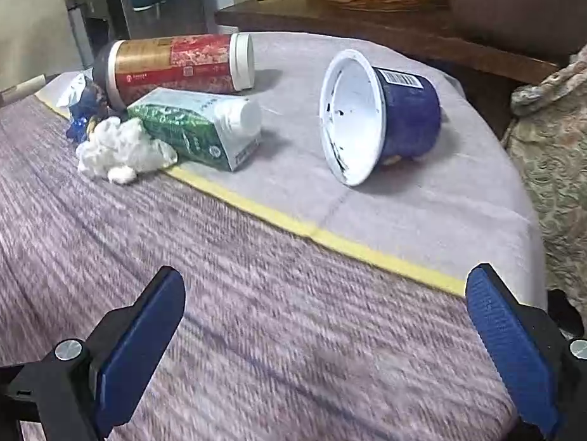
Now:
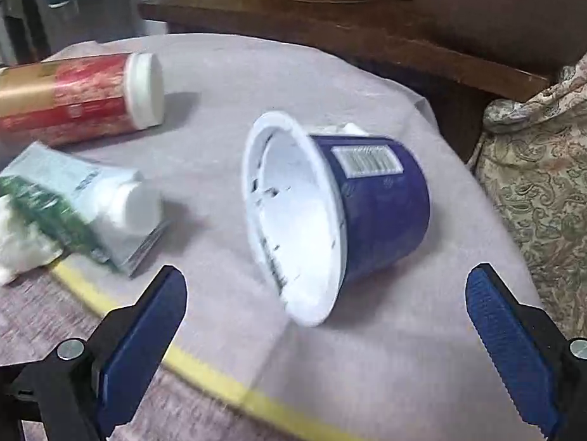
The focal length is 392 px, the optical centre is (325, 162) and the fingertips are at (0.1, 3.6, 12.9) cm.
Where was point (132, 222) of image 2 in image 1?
[245, 125]
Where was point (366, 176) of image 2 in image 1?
[398, 85]
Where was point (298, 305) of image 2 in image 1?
[353, 176]
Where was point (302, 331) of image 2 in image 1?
[354, 195]
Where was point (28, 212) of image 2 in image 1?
[155, 129]
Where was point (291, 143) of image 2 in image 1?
[356, 73]
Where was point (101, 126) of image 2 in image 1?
[207, 85]
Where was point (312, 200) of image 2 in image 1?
[366, 117]
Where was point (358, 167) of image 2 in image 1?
[394, 79]
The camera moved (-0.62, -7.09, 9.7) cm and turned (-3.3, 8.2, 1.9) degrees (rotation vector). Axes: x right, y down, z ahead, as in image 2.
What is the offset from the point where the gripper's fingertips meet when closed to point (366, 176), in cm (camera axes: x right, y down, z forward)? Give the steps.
Match in image 1: (398, 85)
Lens distortion: small
Without the rotation = (398, 85) rotated by (3.3, -8.2, -1.9) degrees = (339, 61)
Disparity in y = 61 - 176 = -115 px
Pixels from centre = 61 - 162 = -101 px
Depth = (focal length × move down - pixels from centre × move ahead) / disparity = (392 × (-7.09) - (-101) × 9.7) / (-115) = (-2779.28 - (-979.7)) / (-115) = -1799.58 / (-115) = 15.6 cm
Right of the camera = (x - centre x) × depth / focal length = (366 - 325) × 15.6 / 392 = 1.6 cm
Down from the camera = (y - centre y) × depth / focal length = (176 - 162) × 15.6 / 392 = 0.6 cm
Offset = (right, down, depth) - fingertips = (1.6, 0.6, 15.6) - (0.1, 3.6, 12.9) = (1.5, -3.0, 2.7) cm
Would the fingertips close on that exact spot? no
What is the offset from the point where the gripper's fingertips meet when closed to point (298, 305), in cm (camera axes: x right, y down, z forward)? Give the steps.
Match in image 1: (353, 176)
Lens distortion: small
Without the rotation = (353, 176) rotated by (3.3, -8.2, -1.9) degrees = (297, 153)
Disparity in y = 153 - 305 = -152 px
Pixels from centre = 153 - 162 = -9 px
Depth = (focal length × move down - pixels from centre × move ahead) / disparity = (392 × (-7.09) - (-9) × 9.7) / (-152) = (-2779.28 - (-87.3)) / (-152) = -2691.98 / (-152) = 17.7 cm
Right of the camera ≈ -1.3 cm
Down from the camera ≈ 6.8 cm
Offset = (right, down, depth) - fingertips = (-1.3, 6.8, 17.7) - (0.1, 3.6, 12.9) = (-1.4, 3.2, 4.8) cm
Would the fingertips close on that exact spot? no
